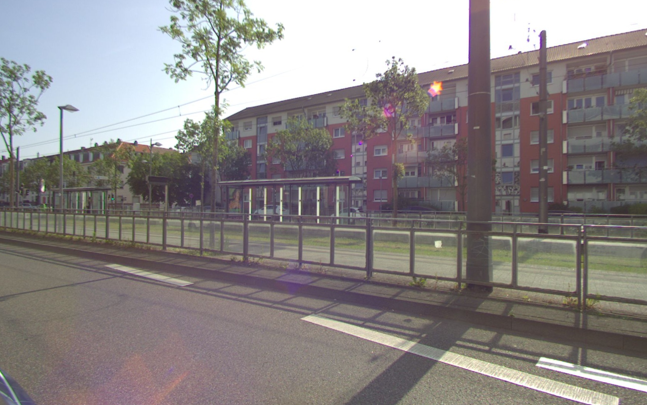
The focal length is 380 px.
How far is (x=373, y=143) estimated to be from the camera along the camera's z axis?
148 feet

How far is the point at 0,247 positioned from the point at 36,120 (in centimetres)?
910

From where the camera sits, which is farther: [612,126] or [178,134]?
[612,126]

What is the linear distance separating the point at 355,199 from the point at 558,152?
21.1m

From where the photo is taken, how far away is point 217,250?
870 cm

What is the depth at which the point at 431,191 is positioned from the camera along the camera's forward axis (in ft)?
138

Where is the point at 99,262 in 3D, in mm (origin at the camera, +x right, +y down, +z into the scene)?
(-5488, 1433, 9068)

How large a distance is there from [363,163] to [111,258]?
42.2 meters

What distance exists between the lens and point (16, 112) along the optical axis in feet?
60.7

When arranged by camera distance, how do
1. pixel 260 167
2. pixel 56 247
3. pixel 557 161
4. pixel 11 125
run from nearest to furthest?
1. pixel 56 247
2. pixel 11 125
3. pixel 557 161
4. pixel 260 167

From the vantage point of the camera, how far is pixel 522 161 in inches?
1436

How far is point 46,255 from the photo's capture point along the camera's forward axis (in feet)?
33.6

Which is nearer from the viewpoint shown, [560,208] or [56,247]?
[56,247]

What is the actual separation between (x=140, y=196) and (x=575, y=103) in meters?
66.0

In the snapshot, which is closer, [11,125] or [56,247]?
[56,247]

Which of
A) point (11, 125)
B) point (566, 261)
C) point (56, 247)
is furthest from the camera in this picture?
point (11, 125)

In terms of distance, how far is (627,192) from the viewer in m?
37.0

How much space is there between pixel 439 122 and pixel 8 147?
3745 cm

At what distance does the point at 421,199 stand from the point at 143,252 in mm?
35670

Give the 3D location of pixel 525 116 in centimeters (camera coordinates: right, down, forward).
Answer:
(1901, -789, 3642)

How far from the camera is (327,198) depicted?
48.3m

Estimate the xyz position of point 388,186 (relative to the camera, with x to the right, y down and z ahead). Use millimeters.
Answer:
(7360, -1817, 43869)

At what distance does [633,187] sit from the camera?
33051 mm
